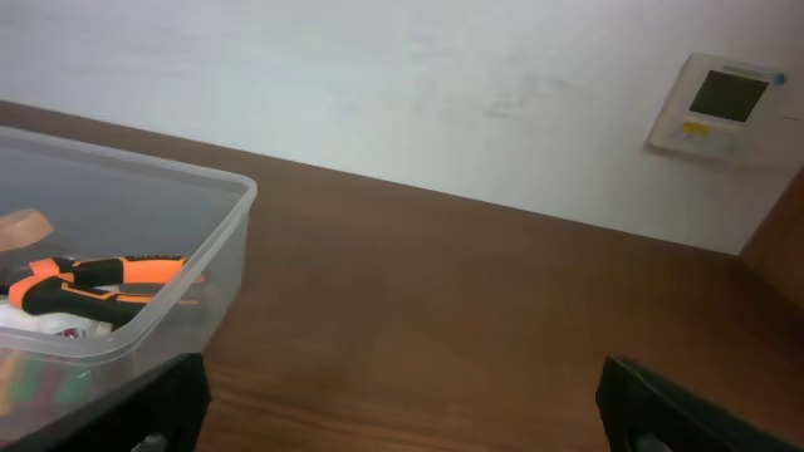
Operator: How far do the fingertips need to slide left or right to match up with the container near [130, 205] (cm)?
Robot: left: 22.2 centimeters
Operator: In the direction the fingers point, how far is the container ahead of the jaws (cm)?
Robot: approx. 23.5 centimeters
